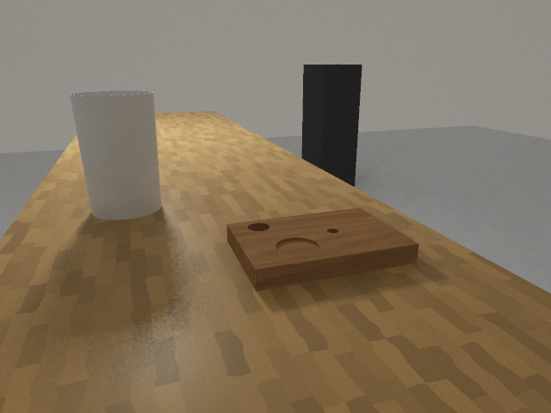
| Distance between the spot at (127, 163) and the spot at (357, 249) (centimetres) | 31.1 cm |
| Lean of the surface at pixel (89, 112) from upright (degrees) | 1 degree |
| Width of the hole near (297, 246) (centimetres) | 4.4 cm |
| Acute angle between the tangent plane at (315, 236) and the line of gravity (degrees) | 89 degrees |
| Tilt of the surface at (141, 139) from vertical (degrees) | 1 degree |
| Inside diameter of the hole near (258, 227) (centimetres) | 2.5 cm |
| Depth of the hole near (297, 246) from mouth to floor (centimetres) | 0.3 cm |
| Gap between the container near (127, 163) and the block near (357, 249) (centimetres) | 14.8 cm |
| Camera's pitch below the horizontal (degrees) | 19 degrees |
